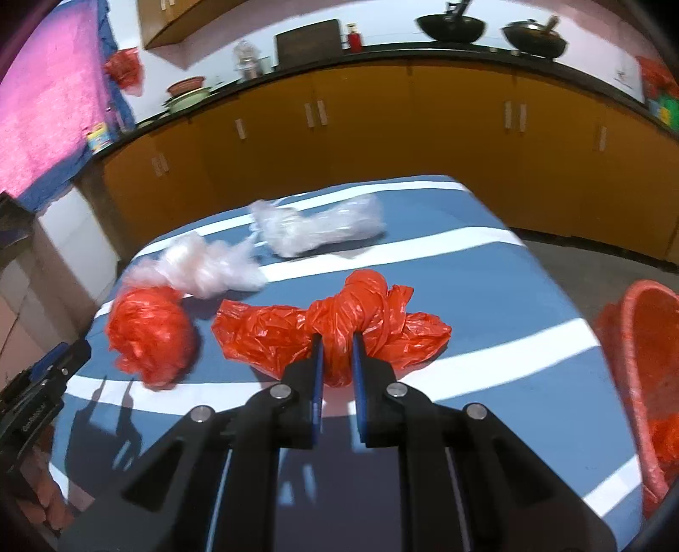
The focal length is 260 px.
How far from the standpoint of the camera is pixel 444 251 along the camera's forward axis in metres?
0.232

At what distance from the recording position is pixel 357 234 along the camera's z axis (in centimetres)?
24.7

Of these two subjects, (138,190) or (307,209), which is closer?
(307,209)

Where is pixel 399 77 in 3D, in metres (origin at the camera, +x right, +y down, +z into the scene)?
(0.217, -0.700, 0.699)

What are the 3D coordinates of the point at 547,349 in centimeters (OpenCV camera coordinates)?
(15.1, 5.2, 13.8)

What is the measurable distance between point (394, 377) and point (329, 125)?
1052 millimetres

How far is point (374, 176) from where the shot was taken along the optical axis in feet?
3.350

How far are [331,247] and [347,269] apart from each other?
0.040m

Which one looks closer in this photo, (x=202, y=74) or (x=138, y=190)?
(x=138, y=190)

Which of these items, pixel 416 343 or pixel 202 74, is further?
pixel 202 74

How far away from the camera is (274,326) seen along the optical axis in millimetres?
132

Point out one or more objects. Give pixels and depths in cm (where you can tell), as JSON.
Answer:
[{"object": "crumpled red plastic bag", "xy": [365, 318], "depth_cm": 12.5}, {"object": "blue striped table", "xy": [488, 305], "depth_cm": 17.9}, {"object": "red basket", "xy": [637, 364]}]

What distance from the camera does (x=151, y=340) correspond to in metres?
0.151

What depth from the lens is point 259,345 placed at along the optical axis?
12.9cm

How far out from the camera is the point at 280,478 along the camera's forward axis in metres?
0.116

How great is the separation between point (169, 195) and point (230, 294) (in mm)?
1234

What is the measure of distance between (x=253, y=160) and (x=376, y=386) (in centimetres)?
130.5

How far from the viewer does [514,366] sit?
5.46 inches
